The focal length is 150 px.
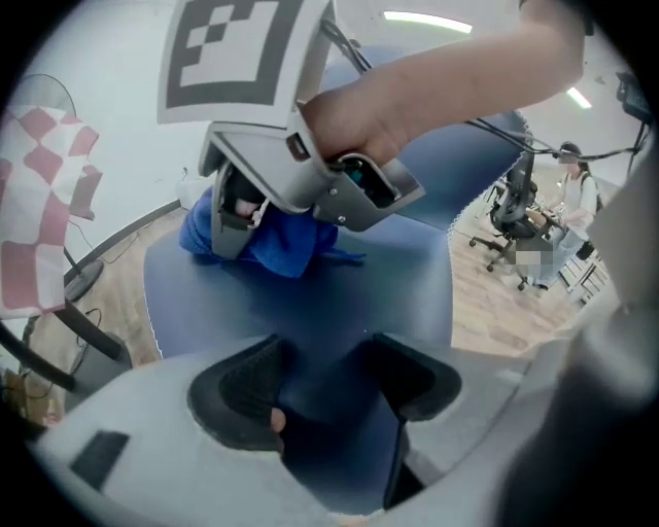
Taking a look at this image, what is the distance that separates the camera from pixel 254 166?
73mm

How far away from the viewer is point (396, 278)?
16.4 cm

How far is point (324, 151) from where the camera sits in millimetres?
96

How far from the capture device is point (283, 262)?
148 millimetres

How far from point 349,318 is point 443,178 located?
0.277 metres

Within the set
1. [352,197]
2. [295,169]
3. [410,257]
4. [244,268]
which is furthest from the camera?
[410,257]

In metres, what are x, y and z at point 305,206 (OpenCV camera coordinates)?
(-0.016, -0.034, 0.098)

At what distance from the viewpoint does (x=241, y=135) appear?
0.197 feet

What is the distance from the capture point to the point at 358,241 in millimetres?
207

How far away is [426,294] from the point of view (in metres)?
0.150

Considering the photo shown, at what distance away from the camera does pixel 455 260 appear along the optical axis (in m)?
1.092

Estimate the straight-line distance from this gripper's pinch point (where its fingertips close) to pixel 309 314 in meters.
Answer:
0.027

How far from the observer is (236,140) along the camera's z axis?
6.2 cm

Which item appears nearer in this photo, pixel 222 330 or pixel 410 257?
pixel 222 330

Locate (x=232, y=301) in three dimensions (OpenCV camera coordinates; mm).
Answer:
(-79, 35, 113)

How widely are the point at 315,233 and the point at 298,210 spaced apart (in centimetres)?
5.3

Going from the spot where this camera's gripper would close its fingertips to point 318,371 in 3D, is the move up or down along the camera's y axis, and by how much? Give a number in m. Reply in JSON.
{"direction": "down", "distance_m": 0.022}

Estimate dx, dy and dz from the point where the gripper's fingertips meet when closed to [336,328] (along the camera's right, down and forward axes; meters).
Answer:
(-0.002, 0.002, 0.005)

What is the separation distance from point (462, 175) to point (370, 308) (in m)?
0.269

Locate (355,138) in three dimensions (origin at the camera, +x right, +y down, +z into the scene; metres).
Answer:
(0.019, -0.087, 0.095)

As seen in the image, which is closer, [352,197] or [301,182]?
[301,182]

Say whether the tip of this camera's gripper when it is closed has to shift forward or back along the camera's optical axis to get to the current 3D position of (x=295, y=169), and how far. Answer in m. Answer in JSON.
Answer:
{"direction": "back", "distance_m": 0.033}

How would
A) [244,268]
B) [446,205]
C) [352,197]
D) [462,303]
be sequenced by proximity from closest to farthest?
1. [352,197]
2. [244,268]
3. [446,205]
4. [462,303]

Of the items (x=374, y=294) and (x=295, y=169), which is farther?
(x=374, y=294)

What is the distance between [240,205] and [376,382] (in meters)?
0.163

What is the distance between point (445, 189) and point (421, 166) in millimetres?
59

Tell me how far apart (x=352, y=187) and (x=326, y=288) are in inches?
3.50
